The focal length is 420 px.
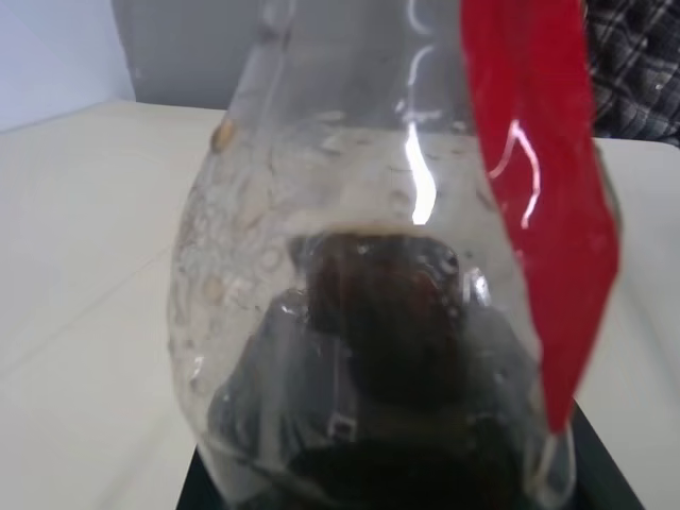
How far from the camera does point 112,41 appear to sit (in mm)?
685

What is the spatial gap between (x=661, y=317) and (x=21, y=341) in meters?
0.349

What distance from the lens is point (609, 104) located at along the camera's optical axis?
0.698 m

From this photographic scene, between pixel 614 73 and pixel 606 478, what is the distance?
2.681ft

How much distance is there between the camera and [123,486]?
156 millimetres

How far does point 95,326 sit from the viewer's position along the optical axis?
23.2 centimetres

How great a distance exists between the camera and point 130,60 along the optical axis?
0.720 meters

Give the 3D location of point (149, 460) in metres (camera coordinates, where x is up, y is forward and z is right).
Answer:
(-0.080, 0.164, -0.074)

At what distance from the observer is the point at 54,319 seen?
0.239 metres

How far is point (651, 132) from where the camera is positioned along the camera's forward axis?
705 millimetres

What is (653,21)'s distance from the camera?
25.65 inches

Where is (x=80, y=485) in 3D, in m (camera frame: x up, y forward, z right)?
(-0.086, 0.157, -0.097)
